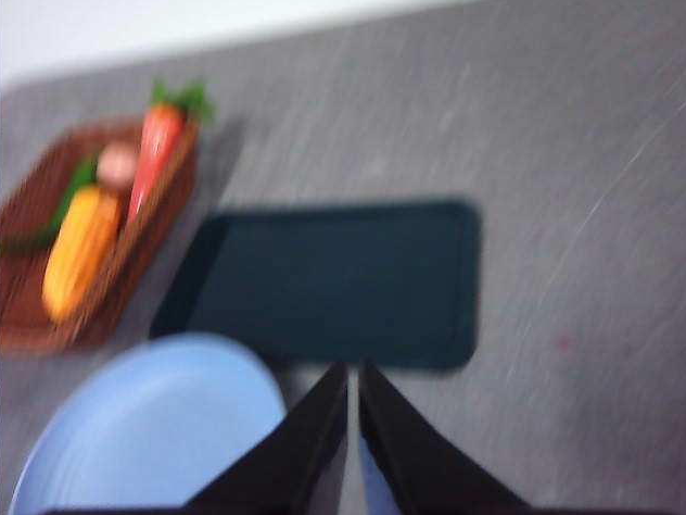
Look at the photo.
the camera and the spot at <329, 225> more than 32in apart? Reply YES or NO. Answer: NO
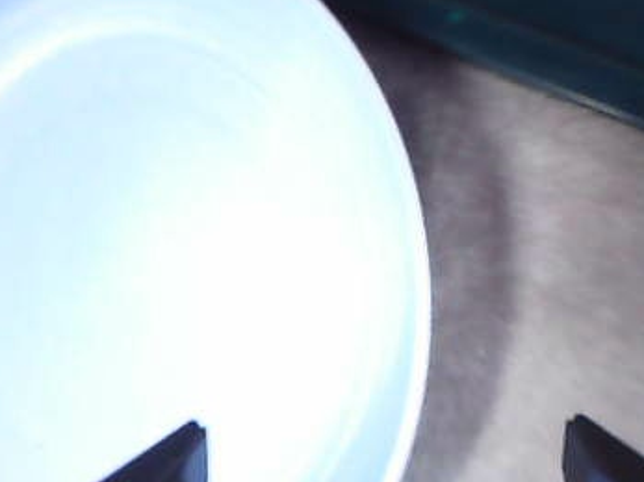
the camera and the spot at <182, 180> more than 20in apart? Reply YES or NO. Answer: NO
